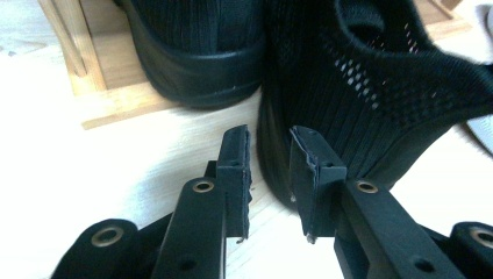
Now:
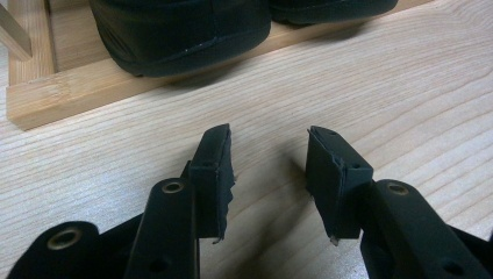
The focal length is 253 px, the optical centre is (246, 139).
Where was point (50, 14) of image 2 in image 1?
[92, 38]
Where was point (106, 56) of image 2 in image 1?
[142, 78]
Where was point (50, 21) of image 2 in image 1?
[94, 44]
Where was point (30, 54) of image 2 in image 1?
[85, 71]
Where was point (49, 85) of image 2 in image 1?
[106, 98]
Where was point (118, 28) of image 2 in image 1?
[172, 72]
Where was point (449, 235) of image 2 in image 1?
on the gripper
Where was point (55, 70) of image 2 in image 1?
[106, 85]
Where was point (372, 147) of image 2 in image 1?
hidden
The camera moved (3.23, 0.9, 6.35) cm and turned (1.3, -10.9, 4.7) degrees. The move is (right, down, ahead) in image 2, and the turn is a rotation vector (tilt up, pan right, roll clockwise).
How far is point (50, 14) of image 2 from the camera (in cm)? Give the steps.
In image 1: (92, 38)
Lens distortion: small
Without the rotation = (92, 38) rotated by (-1.3, 10.9, -4.7) degrees = (146, 63)
Shift in x = 146 - 50 = 96 px
Pixels from centre = 146 - 246 = -100 px
Depth = (focal length · move right - pixels from centre · move ahead) / shift = (253 · 3.23 - (-100) · 6.35) / 96 = (817.19 - (-635)) / 96 = 1452.19 / 96 = 15.1 cm
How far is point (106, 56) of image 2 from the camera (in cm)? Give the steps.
In image 1: (142, 78)
Lens distortion: small
Without the rotation = (142, 78) rotated by (-1.3, 10.9, -4.7) degrees = (191, 94)
Shift in x = 191 - 106 = 85 px
Pixels from centre = 191 - 246 = -55 px
Depth = (focal length · move right - pixels from centre · move ahead) / shift = (253 · 3.23 - (-55) · 6.35) / 85 = (817.19 - (-349.25)) / 85 = 1166.44 / 85 = 13.7 cm
